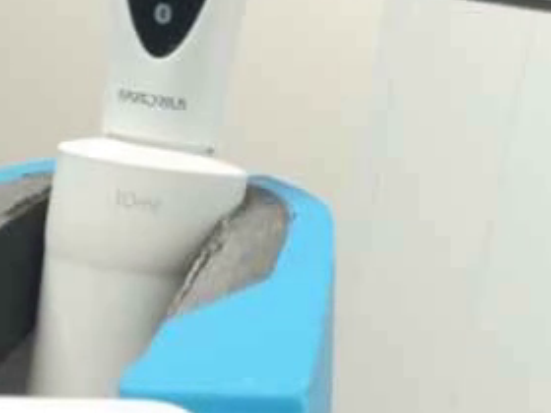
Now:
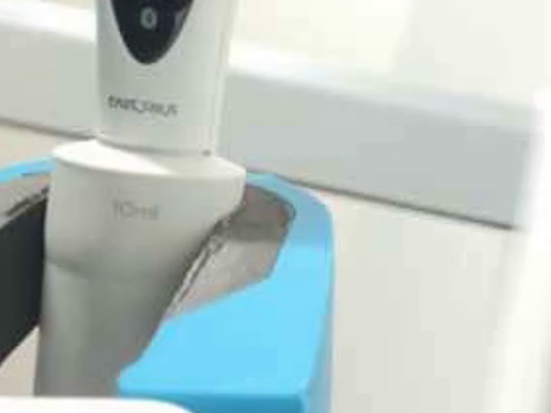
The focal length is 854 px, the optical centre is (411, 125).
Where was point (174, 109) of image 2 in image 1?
moved
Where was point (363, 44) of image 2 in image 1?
out of view
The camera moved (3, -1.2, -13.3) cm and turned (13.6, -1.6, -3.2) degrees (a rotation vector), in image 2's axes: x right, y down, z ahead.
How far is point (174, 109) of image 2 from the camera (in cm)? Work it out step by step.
Match in image 1: it moved, so can't triangulate
Estimated depth ≈ 11.6 cm
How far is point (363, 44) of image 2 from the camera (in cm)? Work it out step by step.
Match in image 1: out of view, so can't triangulate
Estimated depth ≈ 105.6 cm
